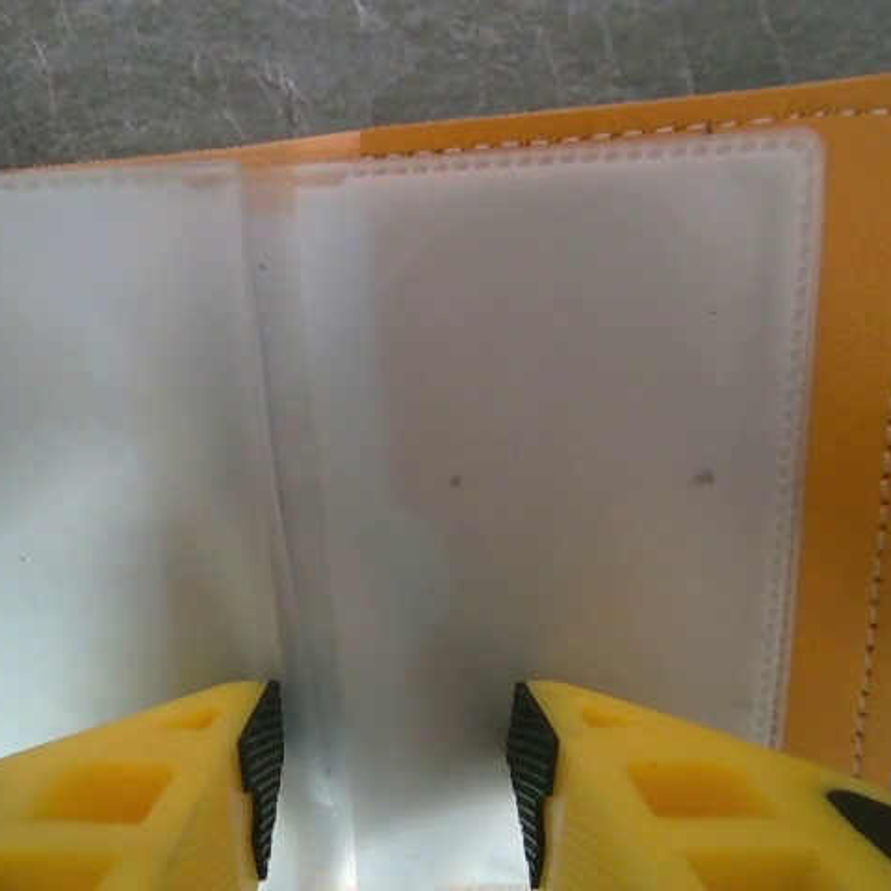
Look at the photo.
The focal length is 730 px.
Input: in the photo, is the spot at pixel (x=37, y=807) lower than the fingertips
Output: yes
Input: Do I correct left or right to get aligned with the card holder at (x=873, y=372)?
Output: right
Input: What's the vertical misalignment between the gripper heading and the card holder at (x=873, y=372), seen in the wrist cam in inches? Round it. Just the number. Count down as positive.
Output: -2
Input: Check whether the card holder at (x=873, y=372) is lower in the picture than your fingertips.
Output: no
